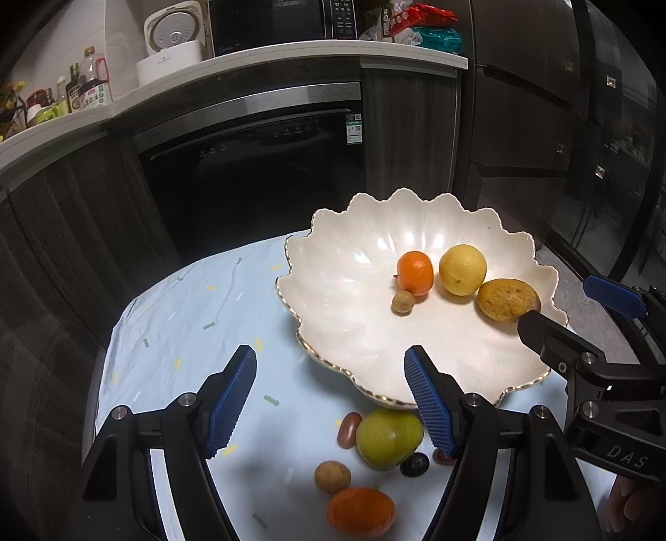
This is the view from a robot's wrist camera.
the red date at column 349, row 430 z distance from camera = 6.8 inches
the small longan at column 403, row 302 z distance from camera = 9.7 inches
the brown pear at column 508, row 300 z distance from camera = 8.1 inches
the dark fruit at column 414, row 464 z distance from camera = 5.8 inches
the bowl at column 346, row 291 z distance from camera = 11.1 inches
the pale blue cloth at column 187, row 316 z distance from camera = 11.0 inches
